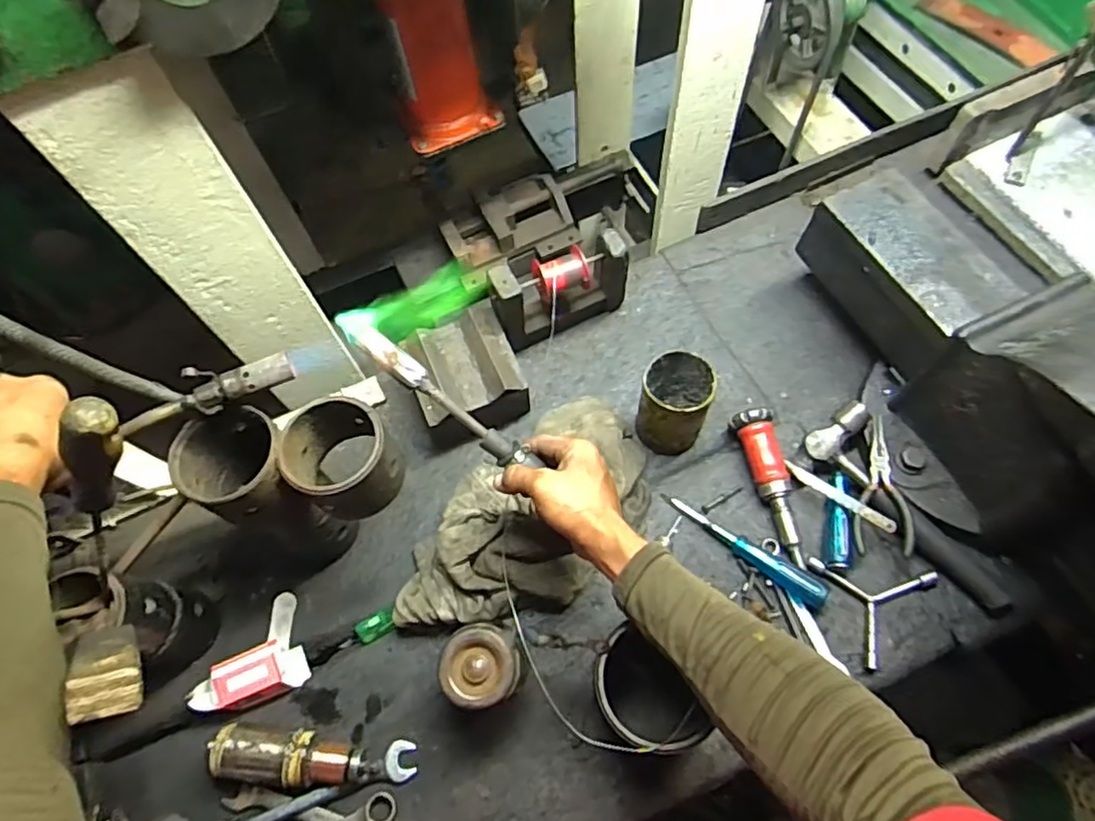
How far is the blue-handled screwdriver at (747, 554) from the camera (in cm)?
68.3
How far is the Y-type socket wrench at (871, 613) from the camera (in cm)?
65.0
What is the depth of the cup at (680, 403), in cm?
70.4
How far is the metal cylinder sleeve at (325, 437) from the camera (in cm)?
55.5
